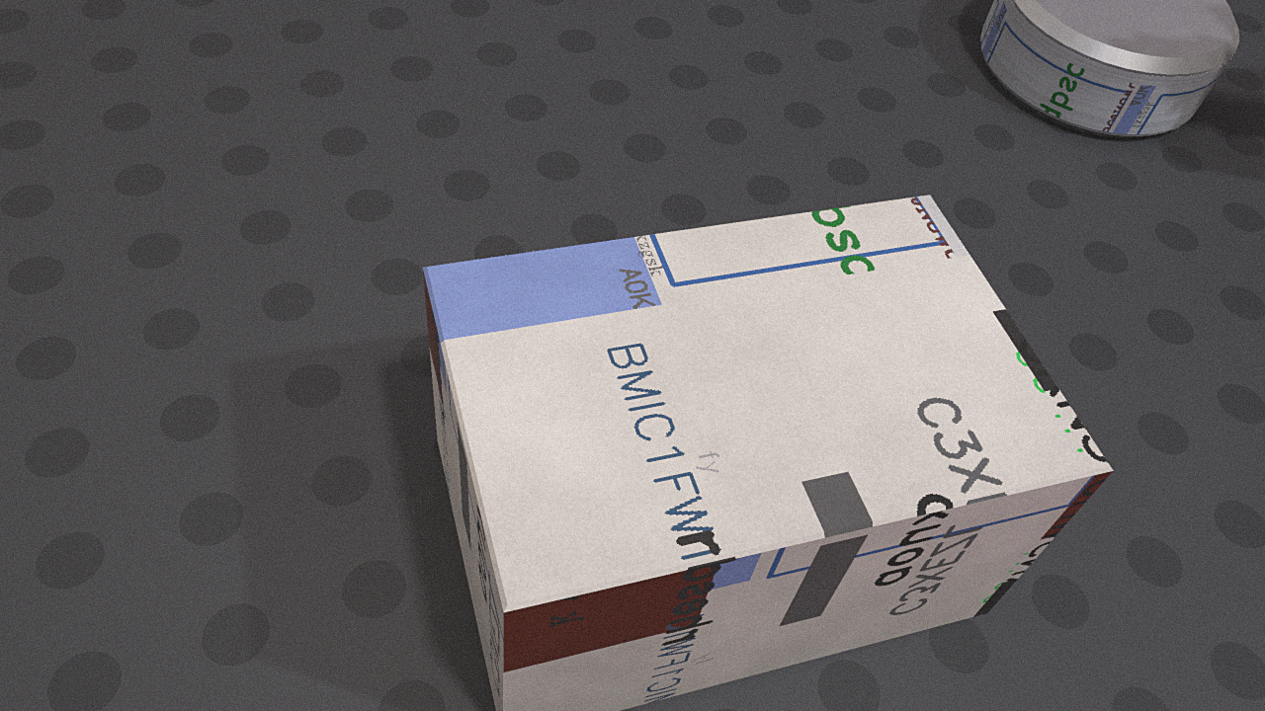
Measured from the camera, the farther of the can at pixel <1110, 59> and the spot at <657, 274> is the can at pixel <1110, 59>.
Checking the spot at <598, 9> against the spot at <634, 521>, the farther from the camera turns out to be the spot at <598, 9>.
The camera is separated from the box at pixel <738, 449> by nineteen centimetres.
Of the spot at <233, 114> and the spot at <957, 434>, the shallower in depth is the spot at <957, 434>.
As the crow flies, the can at pixel <1110, 59> to the box at pixel <738, 449> is twenty-four centimetres.
